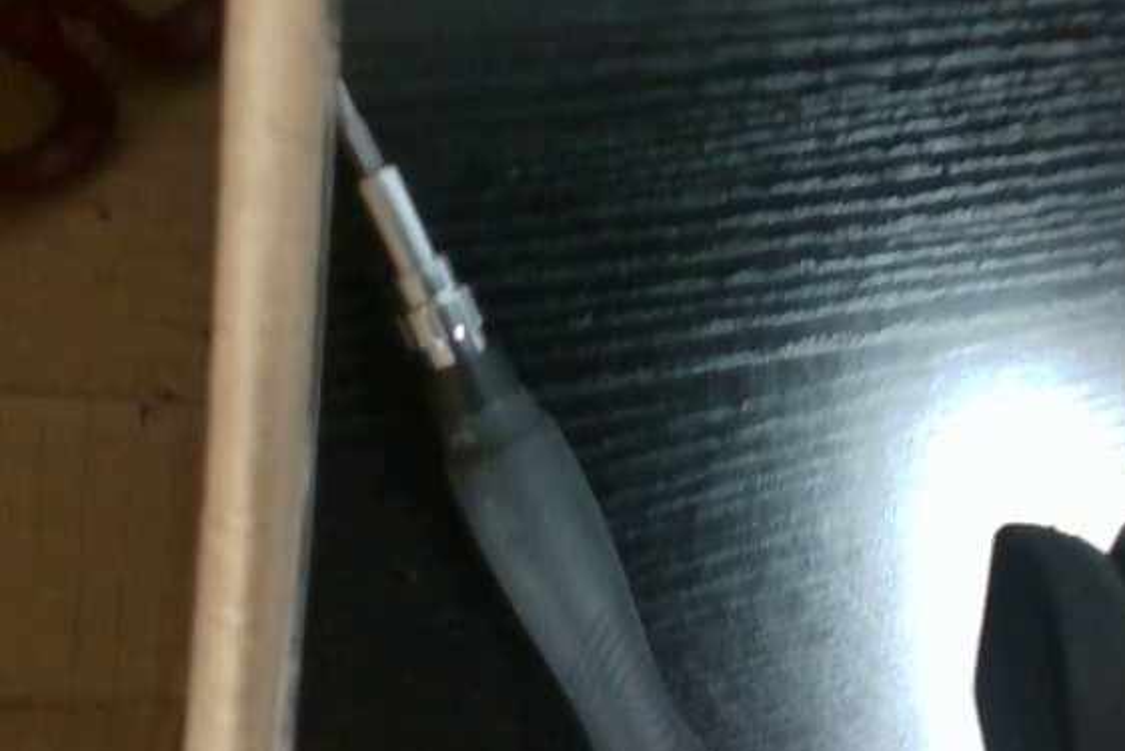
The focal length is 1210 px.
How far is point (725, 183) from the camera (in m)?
0.228
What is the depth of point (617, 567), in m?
0.214
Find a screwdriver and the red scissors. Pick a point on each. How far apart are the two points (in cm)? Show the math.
Screwdriver: at (509, 485), depth ~ 20.5 cm
Red scissors: at (53, 45), depth ~ 19.0 cm
Offset across the image ~ 9.8 cm
Depth offset = 20.5 - 19.0 = 1.5 cm
Straight-line distance = sqrt(offset across the image**2 + depth offset**2) = sqrt(9.8**2 + 1.5**2) = 9.9 cm
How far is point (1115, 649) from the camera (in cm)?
8.5
